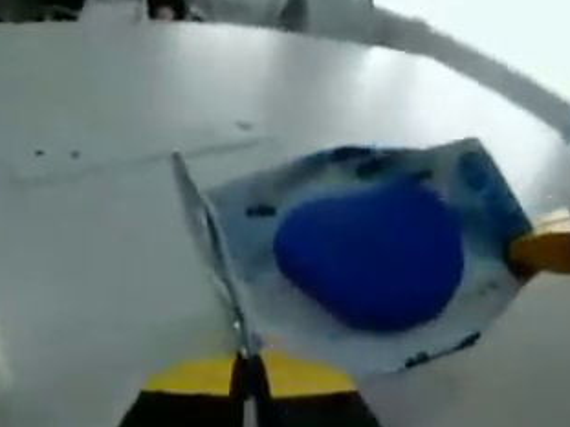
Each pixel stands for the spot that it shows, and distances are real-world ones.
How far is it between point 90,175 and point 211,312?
0.517ft

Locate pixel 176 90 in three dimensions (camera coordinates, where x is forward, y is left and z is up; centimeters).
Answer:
(47.8, 14.0, 16.1)

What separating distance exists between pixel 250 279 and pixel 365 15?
159.2cm

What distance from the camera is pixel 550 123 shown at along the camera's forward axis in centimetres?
169.8

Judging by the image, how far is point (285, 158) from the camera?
40.2 centimetres

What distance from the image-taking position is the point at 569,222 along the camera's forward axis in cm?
18.2

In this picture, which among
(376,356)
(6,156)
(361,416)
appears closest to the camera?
(361,416)

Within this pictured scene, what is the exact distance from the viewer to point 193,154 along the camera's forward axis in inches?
13.95

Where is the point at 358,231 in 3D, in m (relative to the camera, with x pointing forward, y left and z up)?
(0.180, -0.034, -0.009)

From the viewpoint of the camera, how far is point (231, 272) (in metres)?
0.151

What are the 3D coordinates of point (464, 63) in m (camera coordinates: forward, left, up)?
(1.978, -1.070, 0.849)

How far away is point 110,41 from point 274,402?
2.325 ft

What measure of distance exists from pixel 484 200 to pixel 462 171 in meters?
0.023

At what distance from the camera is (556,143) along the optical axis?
3.740 ft

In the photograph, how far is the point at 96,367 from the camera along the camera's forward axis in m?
0.164

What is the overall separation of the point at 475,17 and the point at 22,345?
2416mm

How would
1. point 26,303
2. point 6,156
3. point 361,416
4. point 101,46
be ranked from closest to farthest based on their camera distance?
1. point 361,416
2. point 26,303
3. point 6,156
4. point 101,46

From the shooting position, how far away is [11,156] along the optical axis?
0.269 m

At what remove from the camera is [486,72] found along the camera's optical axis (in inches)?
74.67

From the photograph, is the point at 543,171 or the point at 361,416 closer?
the point at 361,416

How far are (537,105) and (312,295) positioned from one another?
7.112 feet

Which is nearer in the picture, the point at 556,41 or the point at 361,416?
the point at 361,416

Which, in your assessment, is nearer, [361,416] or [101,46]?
[361,416]
